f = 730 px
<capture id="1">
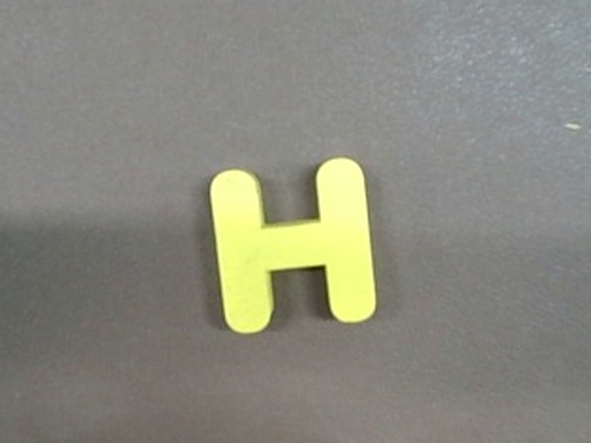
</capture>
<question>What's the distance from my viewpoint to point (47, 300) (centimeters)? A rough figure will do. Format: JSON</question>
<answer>{"result_cm": 15}</answer>
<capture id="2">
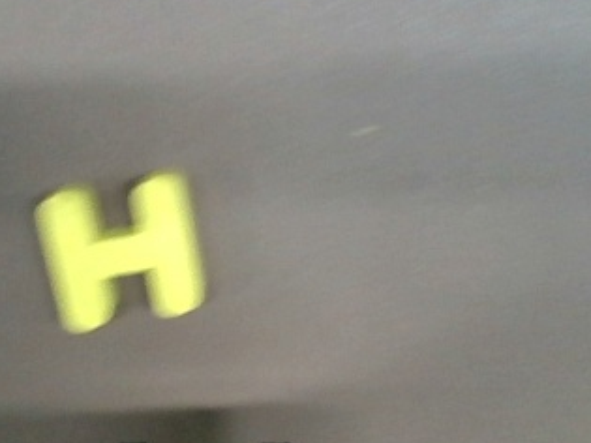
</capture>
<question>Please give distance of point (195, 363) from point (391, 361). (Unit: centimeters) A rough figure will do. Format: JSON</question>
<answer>{"result_cm": 5}</answer>
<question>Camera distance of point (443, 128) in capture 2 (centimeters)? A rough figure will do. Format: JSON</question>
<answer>{"result_cm": 17}</answer>
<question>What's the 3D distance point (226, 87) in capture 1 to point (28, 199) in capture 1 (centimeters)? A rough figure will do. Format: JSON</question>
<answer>{"result_cm": 5}</answer>
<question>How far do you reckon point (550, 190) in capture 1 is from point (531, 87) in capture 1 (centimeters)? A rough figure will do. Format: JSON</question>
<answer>{"result_cm": 2}</answer>
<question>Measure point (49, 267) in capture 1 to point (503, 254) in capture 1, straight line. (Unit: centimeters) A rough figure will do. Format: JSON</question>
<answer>{"result_cm": 9}</answer>
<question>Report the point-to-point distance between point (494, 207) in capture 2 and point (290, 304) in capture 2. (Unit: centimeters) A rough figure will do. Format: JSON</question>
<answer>{"result_cm": 5}</answer>
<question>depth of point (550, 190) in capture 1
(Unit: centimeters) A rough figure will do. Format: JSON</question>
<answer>{"result_cm": 15}</answer>
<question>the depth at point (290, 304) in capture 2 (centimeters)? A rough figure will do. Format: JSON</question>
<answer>{"result_cm": 17}</answer>
